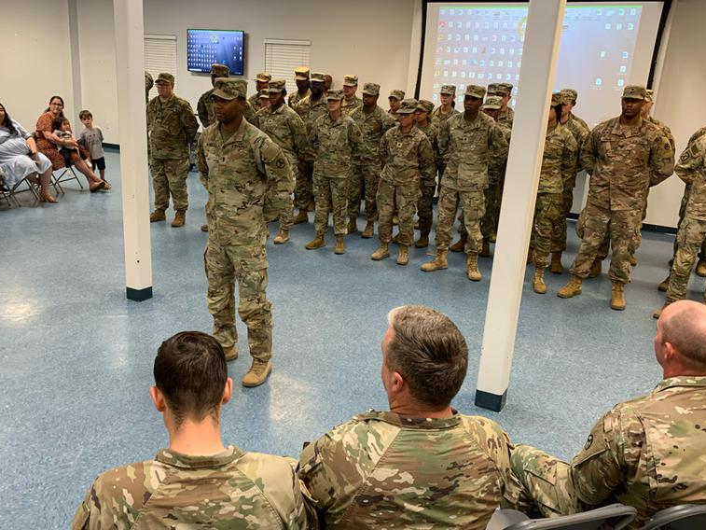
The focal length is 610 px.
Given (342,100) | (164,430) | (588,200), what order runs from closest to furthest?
1. (164,430)
2. (588,200)
3. (342,100)

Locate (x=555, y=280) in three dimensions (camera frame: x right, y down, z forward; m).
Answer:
(1.96, 0.15, 5.96)

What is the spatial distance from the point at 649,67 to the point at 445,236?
377 cm

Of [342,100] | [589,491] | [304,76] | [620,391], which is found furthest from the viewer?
[304,76]

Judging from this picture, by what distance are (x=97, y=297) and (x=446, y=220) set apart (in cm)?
328

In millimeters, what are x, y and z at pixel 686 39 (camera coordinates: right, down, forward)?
(4039, -2728, 7473)

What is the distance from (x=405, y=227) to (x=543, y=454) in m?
4.26

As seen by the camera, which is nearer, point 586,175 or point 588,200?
point 588,200

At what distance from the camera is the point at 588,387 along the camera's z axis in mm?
3833

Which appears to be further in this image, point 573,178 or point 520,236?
point 573,178

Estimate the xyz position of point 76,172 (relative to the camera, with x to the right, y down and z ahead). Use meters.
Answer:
(-4.46, -1.50, 9.68)

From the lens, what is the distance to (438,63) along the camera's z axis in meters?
8.81

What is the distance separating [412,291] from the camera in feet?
17.7

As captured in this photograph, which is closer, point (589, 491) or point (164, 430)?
point (589, 491)

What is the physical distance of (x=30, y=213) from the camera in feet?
23.2

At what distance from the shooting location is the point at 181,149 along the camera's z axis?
22.1 feet

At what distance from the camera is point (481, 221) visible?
656 cm

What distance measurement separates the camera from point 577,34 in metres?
7.93

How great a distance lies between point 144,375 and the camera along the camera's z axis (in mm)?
3581

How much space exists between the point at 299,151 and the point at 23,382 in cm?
406

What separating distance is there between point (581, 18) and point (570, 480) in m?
7.47

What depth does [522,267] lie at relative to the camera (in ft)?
10.4

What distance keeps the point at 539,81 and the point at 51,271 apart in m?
4.30
